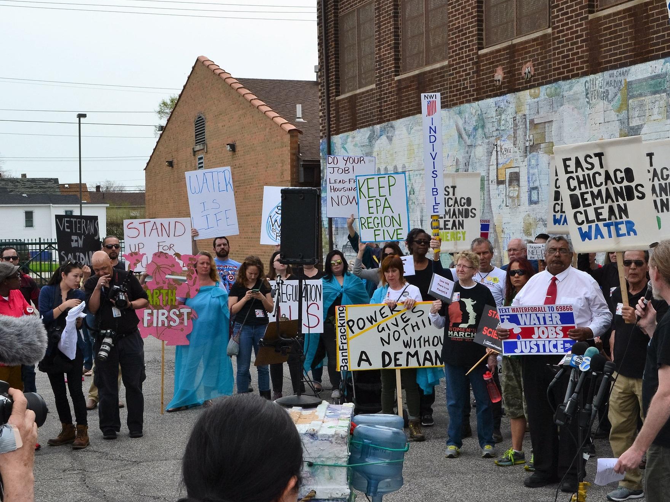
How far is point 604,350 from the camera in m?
7.88

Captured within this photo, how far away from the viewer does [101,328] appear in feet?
30.1

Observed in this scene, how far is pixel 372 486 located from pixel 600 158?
3533 mm

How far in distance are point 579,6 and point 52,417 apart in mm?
9811

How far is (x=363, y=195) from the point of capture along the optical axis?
13.1 metres

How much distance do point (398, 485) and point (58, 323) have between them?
5587 millimetres

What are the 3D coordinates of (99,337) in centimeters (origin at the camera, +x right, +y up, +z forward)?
(-256, -94, 919)

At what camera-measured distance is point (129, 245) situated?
11479mm

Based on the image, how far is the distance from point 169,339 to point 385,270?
3.21 m

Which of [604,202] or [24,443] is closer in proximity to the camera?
[24,443]

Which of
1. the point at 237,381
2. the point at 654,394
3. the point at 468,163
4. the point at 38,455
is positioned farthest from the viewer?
the point at 468,163

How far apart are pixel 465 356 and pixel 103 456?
150 inches

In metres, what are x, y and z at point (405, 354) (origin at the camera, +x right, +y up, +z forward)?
(0.77, -1.14, 9.13)

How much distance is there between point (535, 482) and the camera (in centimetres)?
705

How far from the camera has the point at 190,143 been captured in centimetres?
3060

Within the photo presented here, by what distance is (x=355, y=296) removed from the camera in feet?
37.1

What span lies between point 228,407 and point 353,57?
1880 cm

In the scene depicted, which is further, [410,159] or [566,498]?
[410,159]

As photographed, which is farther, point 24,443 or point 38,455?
point 38,455

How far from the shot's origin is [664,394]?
416 centimetres

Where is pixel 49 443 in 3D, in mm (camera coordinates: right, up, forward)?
(-3047, -2056, 9051)

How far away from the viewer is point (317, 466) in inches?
170

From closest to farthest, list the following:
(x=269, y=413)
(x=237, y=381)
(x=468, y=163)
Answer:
(x=269, y=413)
(x=237, y=381)
(x=468, y=163)
